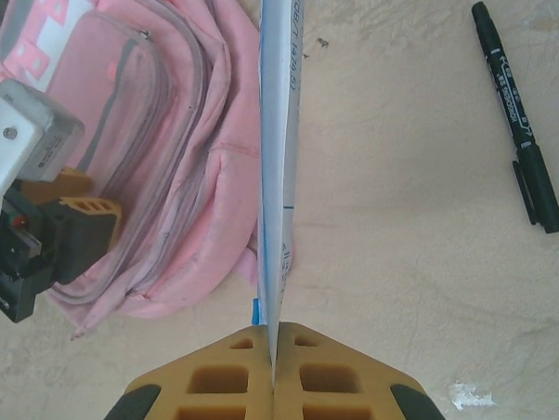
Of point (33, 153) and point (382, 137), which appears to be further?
point (382, 137)

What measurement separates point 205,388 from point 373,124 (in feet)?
0.709

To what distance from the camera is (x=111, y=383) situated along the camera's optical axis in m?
0.365

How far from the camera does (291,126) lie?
67 mm

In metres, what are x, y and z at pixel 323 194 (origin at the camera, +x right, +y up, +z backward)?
(0.032, 0.011, -0.264)

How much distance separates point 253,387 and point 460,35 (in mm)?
245

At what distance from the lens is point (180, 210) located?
9.72 inches

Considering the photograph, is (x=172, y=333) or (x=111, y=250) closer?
(x=111, y=250)

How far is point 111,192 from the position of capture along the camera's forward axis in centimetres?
28.1

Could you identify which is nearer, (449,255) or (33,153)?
(33,153)

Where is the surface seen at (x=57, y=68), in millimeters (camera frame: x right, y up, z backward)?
(-205, 131, -332)

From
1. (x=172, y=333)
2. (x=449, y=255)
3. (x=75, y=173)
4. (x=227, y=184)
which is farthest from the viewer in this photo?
(x=172, y=333)

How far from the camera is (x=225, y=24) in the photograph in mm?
286

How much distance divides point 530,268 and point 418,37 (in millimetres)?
157

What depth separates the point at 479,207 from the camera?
0.211 m

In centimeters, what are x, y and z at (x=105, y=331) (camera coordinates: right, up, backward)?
(-18.4, -12.8, -38.0)

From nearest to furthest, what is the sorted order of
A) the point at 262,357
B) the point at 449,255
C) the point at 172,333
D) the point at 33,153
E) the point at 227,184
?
the point at 262,357 < the point at 33,153 < the point at 449,255 < the point at 227,184 < the point at 172,333

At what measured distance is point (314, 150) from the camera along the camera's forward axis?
27.3 centimetres

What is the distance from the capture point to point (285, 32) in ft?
0.211

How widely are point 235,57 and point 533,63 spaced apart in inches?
7.55

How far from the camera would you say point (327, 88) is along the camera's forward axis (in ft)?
0.897

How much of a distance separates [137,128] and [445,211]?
0.216m

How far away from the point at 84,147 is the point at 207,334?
0.187 m
